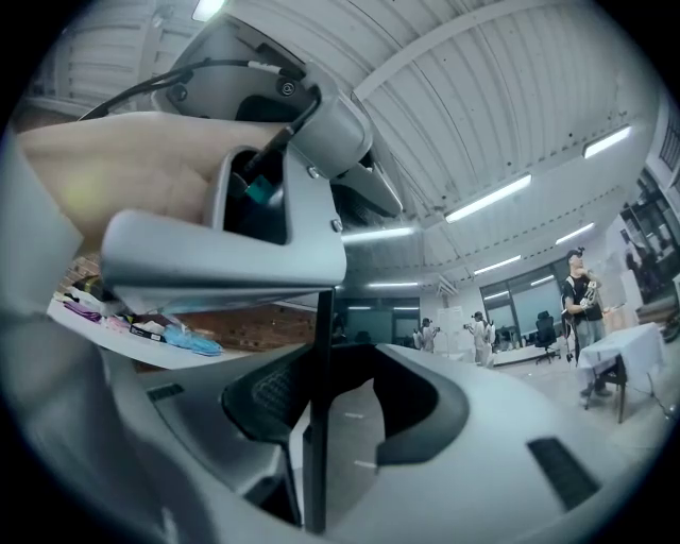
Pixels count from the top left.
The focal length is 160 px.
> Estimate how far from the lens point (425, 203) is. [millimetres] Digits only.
2073
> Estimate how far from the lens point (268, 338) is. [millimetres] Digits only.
1096
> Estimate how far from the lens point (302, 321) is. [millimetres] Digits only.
1337
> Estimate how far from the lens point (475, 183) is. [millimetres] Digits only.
1633
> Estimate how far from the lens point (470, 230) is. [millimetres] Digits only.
2512
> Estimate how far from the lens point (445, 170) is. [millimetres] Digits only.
1573
